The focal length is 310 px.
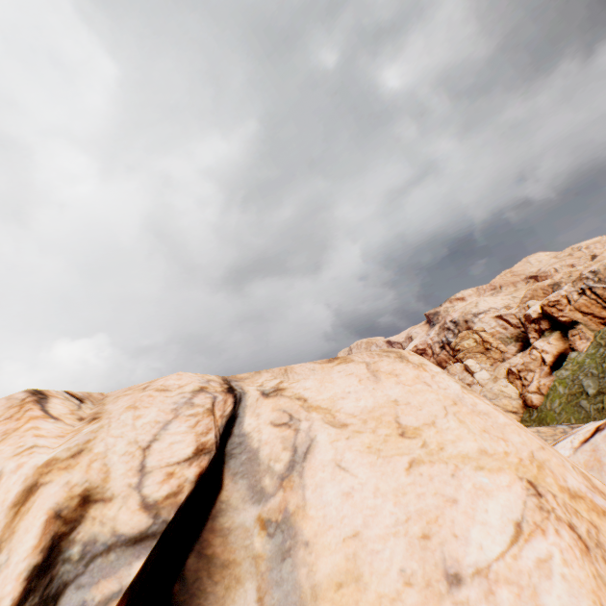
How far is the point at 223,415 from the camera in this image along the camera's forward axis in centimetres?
667

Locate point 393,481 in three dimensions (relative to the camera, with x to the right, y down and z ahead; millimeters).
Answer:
(1754, 3475, 5946)

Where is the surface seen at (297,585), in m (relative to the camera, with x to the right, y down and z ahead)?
(-0.08, 4.18, 4.52)

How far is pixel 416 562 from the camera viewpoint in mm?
4803

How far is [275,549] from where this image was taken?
16.1 feet

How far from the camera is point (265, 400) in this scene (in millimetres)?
7643

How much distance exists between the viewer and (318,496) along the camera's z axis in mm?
5639

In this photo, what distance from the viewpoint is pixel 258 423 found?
23.0 feet

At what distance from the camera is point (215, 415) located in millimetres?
6546

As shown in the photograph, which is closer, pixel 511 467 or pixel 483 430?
pixel 511 467

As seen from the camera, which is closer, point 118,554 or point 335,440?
point 118,554

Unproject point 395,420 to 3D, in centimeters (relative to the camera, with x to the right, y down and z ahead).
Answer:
(219, 282, 728)

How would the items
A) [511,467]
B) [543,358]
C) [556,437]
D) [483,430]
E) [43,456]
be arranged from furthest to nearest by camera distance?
[543,358] → [556,437] → [483,430] → [511,467] → [43,456]

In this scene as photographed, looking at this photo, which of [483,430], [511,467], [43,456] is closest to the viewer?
[43,456]

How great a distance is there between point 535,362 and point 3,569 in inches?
1852

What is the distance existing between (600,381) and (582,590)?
3514cm

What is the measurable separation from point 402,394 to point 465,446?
1918mm

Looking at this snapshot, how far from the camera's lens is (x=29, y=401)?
17.6 ft

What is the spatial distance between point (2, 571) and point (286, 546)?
355cm

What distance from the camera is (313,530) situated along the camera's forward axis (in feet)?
16.9

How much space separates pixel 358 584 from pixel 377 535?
0.77 metres

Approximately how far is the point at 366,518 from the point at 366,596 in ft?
3.44

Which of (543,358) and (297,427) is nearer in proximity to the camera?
(297,427)
